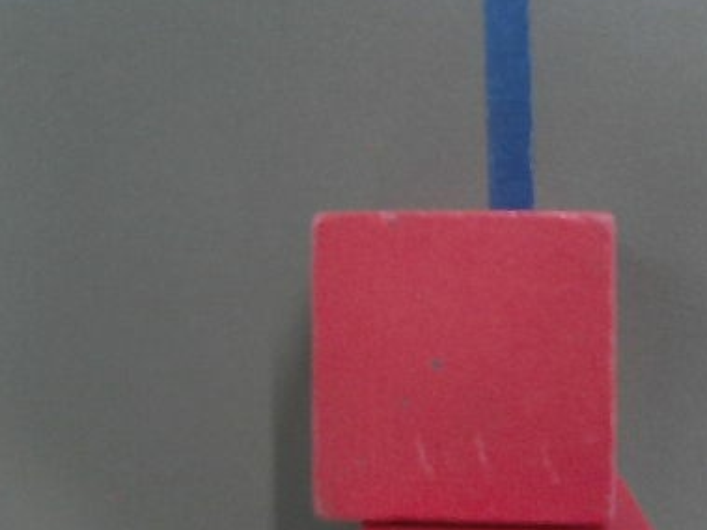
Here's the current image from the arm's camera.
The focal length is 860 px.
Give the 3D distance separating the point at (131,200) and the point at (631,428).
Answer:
12.3 cm
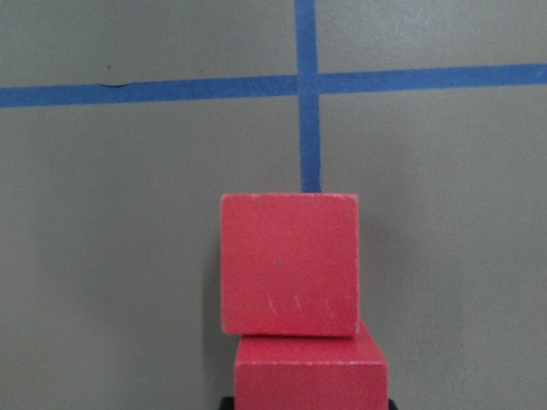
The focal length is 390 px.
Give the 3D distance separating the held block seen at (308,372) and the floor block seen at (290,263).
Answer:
3.7 cm
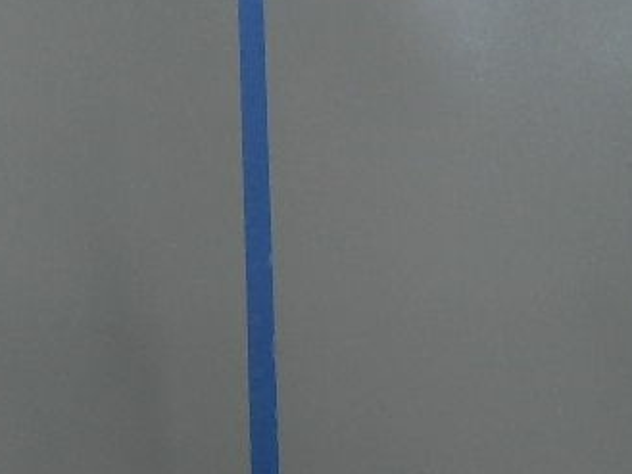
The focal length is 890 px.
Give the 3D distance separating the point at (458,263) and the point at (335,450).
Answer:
8.3 cm
